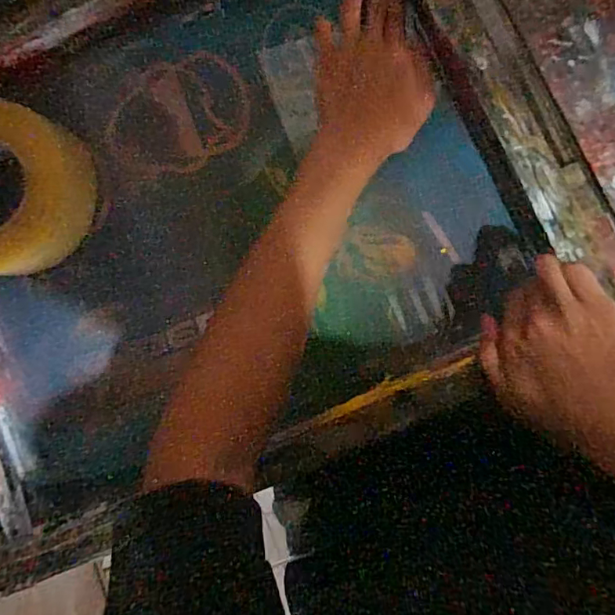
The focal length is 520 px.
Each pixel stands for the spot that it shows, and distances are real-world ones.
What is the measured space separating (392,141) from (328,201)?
0.074m

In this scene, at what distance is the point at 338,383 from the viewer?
1.434 ft

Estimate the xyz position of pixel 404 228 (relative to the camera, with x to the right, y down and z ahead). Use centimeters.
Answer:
(8.2, -6.9, 43.6)

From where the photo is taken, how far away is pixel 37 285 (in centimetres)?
47.5

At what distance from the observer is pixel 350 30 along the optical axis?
1.334ft

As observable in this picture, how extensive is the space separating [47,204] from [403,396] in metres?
0.351

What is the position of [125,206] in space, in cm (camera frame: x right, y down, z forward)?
(-16.7, -9.4, 46.2)

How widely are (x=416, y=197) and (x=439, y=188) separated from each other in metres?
0.021

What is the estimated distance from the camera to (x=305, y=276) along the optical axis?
0.447 meters

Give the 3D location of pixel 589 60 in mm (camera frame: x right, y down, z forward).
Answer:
(233, -205, 410)

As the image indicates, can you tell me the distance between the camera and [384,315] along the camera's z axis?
1.443ft

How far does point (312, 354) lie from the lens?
1.447ft

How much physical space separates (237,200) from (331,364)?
0.164 m

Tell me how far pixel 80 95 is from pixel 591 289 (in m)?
0.440

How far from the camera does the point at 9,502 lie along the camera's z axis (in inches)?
18.26

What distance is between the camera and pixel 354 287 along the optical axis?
1.454 ft

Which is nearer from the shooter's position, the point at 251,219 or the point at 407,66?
the point at 407,66

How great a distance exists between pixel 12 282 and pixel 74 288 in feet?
0.198

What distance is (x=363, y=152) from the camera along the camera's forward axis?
0.434 m

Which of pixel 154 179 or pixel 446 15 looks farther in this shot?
pixel 154 179
